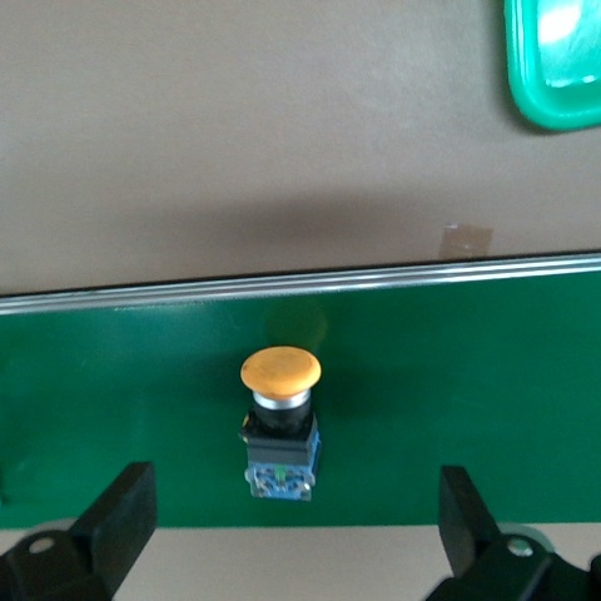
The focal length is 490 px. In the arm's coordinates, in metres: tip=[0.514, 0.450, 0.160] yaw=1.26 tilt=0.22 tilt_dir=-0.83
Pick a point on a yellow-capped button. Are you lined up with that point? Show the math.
Yellow-capped button: at (278, 372)
Going straight down, the gripper lands at: (330, 362)
Offset right in the image ≈ -0.024 m
Offset up in the image ≈ 0.001 m
Image right, in the arm's axes = (cos(yaw), sin(yaw)) = (cos(1.26), sin(1.26)) = (0.306, 0.952)
Image up, in the arm's axes = (-sin(yaw), cos(yaw)) = (-0.952, 0.306)
Move = offset right × image right + offset up × image up = -0.024 × (0.306, 0.952) + 0.001 × (-0.952, 0.306) = (-0.008, -0.023) m
New position = tip + move = (0.514, 0.450) + (-0.008, -0.023) = (0.506, 0.427) m
Distance to move = √((-0.008)² + (-0.023)²) = 0.024 m
Lined up (within 0.02 m)? 0.024 ≥ 0.02, so no
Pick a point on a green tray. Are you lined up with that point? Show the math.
Green tray: at (590, 61)
Going straight down, the gripper lands at: (330, 362)
Offset right in the image ≈ 0.135 m
Offset up in the image ≈ 0.151 m
Image right, in the arm's axes = (cos(yaw), sin(yaw)) = (cos(1.26), sin(1.26)) = (0.306, 0.952)
Image up, in the arm's axes = (-sin(yaw), cos(yaw)) = (-0.952, 0.306)
Move = offset right × image right + offset up × image up = 0.135 × (0.306, 0.952) + 0.151 × (-0.952, 0.306) = (-0.102, 0.175) m
New position = tip + move = (0.514, 0.450) + (-0.102, 0.175) = (0.412, 0.625) m
Distance to move = √((-0.102)² + 0.175²) = 0.203 m
Lined up (within 0.02 m)? 0.203 ≥ 0.02, so no
